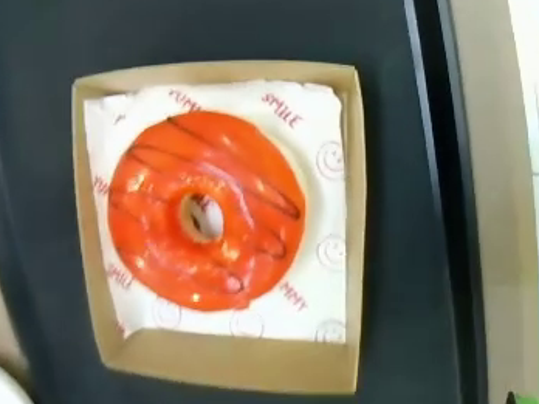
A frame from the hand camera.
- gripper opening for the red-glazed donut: 9 centimeters
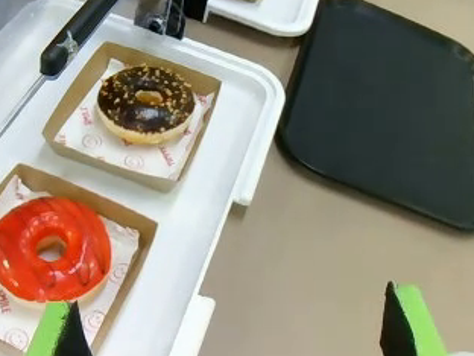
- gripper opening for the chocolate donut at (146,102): 9 centimeters
